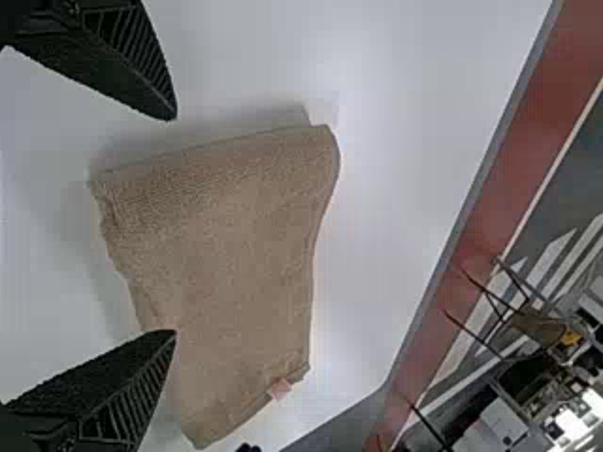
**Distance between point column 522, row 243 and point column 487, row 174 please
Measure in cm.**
164.7

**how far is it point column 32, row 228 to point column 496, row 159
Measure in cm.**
242.7

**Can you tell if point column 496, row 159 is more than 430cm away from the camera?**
no

